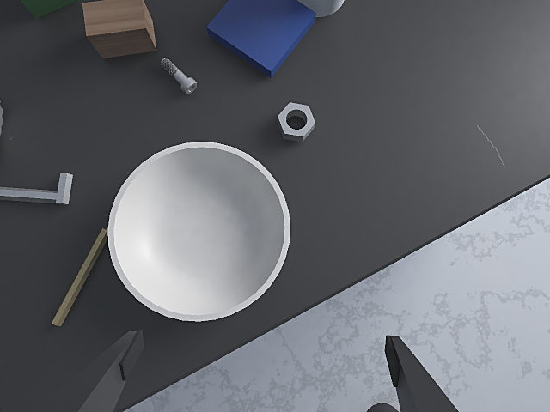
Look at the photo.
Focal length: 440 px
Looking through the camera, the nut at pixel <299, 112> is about 26.1 centimeters away.
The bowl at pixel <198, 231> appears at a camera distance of 25.0 centimeters.
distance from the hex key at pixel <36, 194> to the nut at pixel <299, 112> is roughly 15.5 centimeters
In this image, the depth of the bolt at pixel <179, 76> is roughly 26.2 centimeters.
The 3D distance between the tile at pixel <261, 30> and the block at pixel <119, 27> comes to 8.1 centimeters.
